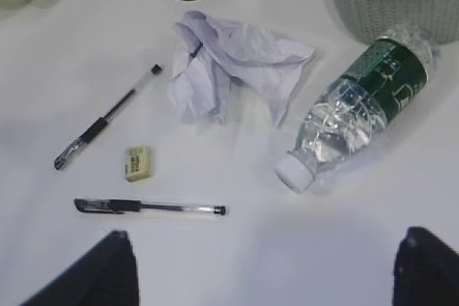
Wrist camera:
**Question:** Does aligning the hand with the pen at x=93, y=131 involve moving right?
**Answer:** no

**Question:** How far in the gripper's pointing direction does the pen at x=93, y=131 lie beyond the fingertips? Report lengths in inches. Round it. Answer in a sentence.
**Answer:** Counting only the direction the gripper points, the pen at x=93, y=131 is ahead of the jaw tips by 15 inches.

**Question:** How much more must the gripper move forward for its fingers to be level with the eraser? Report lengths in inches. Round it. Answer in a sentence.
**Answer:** Measured along the approach axis, the fingertips are short of the eraser by 13 inches.

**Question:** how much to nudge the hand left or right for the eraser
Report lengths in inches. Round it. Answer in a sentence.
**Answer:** I need to move sideways to line up with the eraser, and the move is 4 inches to the left.

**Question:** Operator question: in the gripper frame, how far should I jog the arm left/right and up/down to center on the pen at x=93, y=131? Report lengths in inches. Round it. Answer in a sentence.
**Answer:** To center the pen at x=93, y=131 on the tool axis, the gripper moves 7 inches to the left and 6 inches down.

